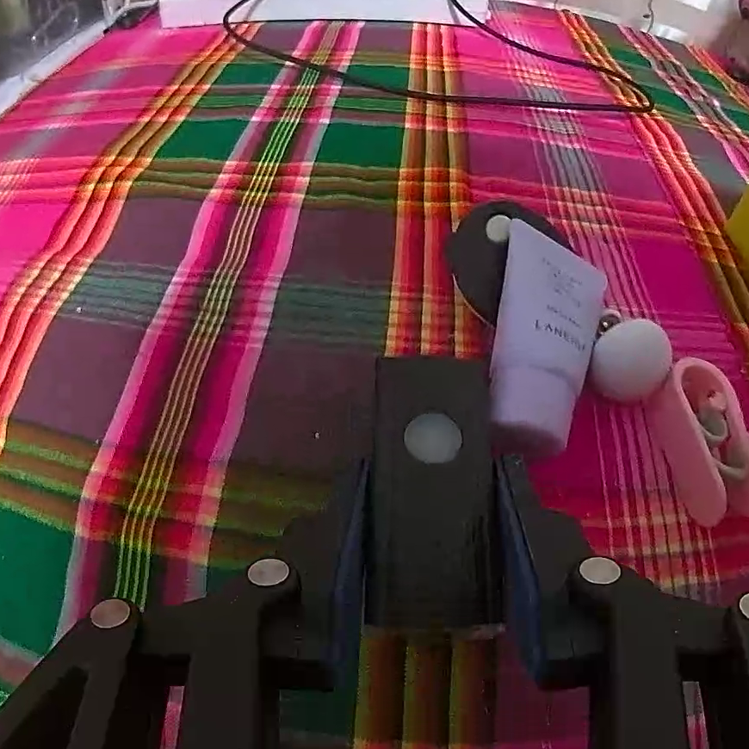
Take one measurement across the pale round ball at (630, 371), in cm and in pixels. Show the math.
Actual size ≈ 2.4 cm
Edges: (630, 318), (630, 403)
Apparent size = 403 - 318 = 85 px
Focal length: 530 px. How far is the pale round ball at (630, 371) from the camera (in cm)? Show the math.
Depth = focal length · actual size / apparent size = 530 · 2.4 / 85 = 15.0 cm
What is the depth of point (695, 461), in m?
0.129
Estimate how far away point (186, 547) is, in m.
0.111
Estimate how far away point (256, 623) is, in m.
0.066
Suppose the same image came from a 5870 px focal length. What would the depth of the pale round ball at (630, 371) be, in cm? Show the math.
Depth = focal length · actual size / apparent size = 5870 · 2.4 / 85 = 165.7 cm
